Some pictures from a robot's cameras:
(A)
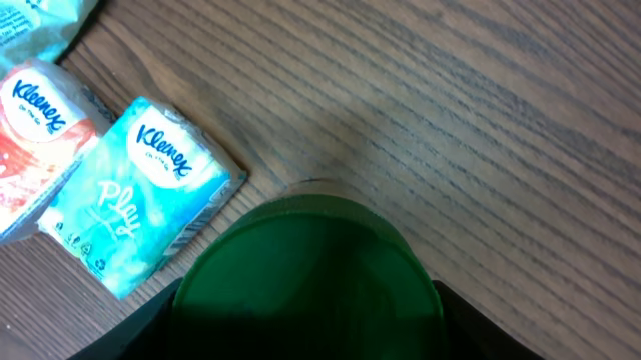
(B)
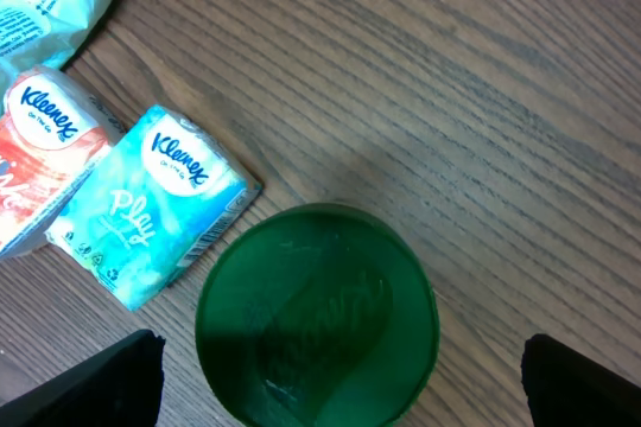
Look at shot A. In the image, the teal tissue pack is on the left.
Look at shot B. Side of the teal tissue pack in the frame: left.
